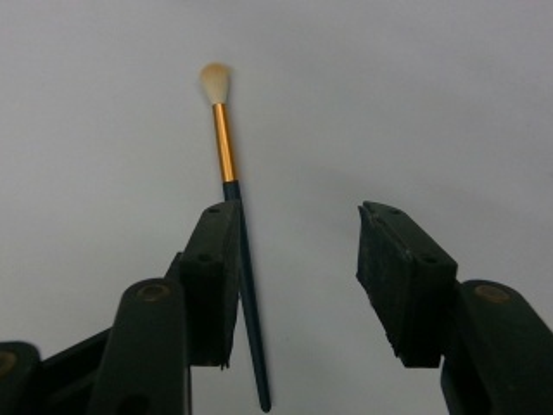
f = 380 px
Input: Depth ordering question: point (x=170, y=339) in front of point (x=503, y=249) relative to the camera?
a: Yes b: No
Output: a: Yes
Input: Measure point (x=313, y=57) to the brush at (x=230, y=191), straight line.
a: 0.042 meters b: 0.072 meters
Output: b: 0.072 meters
Input: Can you tell if the brush at (x=230, y=191) is more than 0.4 meters away from the camera?
a: Yes b: No
Output: b: No
Input: Now determine: point (x=313, y=57) or point (x=23, y=363), which is farther from the camera?
a: point (x=23, y=363) b: point (x=313, y=57)
Output: b: point (x=313, y=57)
Input: Let me know the depth of point (x=37, y=253).
a: 0.088 meters b: 0.177 meters
Output: b: 0.177 meters
